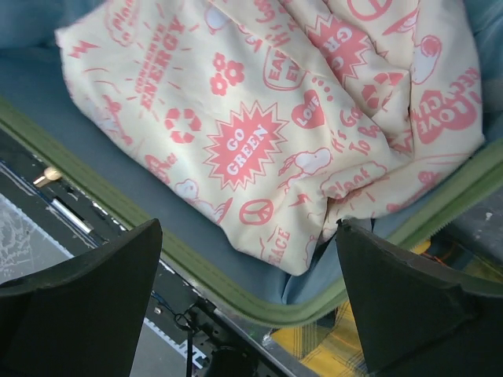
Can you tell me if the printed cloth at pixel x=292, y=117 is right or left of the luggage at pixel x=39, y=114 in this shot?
Right
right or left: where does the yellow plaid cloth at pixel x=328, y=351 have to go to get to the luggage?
Left
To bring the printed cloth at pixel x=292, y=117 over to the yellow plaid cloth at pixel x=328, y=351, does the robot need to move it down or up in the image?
Down
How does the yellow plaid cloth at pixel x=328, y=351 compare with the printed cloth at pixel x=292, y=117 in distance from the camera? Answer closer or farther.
Farther
